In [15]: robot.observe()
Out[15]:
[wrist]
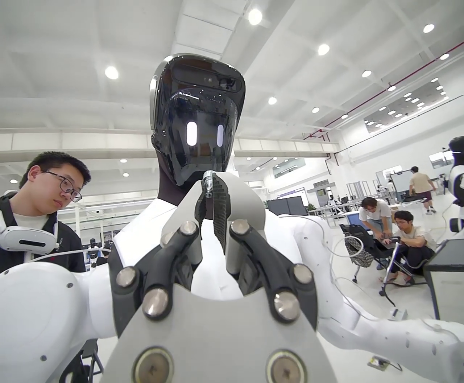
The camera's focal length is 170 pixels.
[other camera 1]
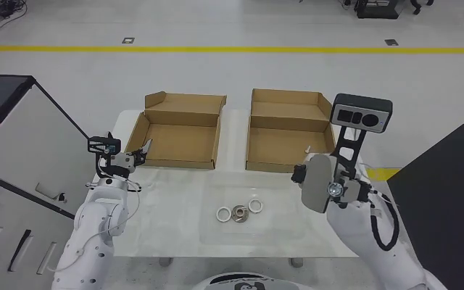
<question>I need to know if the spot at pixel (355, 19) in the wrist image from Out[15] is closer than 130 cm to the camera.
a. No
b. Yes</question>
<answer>a</answer>
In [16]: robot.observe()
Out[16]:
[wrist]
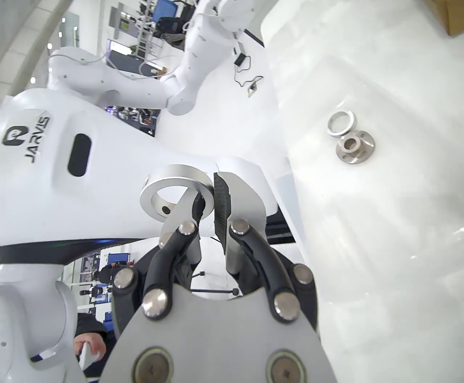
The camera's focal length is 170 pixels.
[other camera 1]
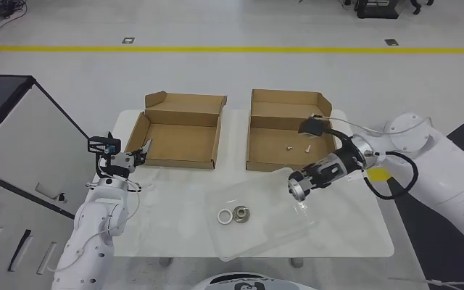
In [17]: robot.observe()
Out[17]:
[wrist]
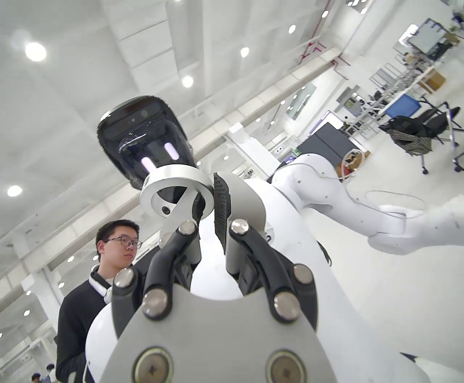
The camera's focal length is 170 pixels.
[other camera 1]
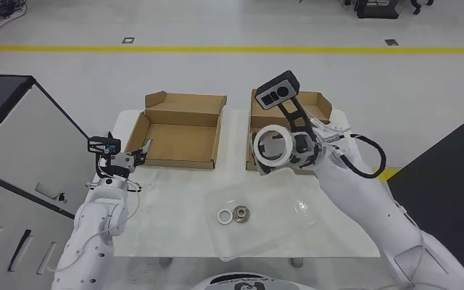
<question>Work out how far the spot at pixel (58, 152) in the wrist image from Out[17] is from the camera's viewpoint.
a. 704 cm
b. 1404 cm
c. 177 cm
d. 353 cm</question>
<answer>d</answer>
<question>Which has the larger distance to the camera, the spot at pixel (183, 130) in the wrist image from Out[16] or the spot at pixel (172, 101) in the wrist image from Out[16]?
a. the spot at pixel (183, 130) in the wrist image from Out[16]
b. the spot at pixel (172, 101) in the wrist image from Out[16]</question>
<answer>a</answer>
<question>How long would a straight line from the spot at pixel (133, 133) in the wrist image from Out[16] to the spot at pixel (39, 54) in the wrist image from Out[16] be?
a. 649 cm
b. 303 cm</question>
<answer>a</answer>
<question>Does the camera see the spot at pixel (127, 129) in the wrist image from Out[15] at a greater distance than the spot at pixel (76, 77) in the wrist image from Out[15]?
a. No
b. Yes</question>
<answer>b</answer>
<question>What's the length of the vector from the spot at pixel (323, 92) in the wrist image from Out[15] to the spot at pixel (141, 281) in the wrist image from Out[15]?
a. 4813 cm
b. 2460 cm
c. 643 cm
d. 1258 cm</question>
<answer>c</answer>
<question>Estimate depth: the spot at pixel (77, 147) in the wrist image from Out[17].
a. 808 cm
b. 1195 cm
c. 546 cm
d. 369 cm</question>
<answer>d</answer>
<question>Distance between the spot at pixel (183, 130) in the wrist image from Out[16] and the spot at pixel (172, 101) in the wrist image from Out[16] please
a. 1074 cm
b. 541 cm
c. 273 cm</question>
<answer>c</answer>
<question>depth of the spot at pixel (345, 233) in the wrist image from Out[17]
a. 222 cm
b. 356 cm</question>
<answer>a</answer>
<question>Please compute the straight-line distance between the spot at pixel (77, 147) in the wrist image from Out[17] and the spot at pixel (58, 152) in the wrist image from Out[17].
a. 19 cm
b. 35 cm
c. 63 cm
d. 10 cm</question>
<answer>b</answer>
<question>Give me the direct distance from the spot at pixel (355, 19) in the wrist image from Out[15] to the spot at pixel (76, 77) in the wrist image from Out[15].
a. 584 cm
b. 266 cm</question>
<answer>a</answer>
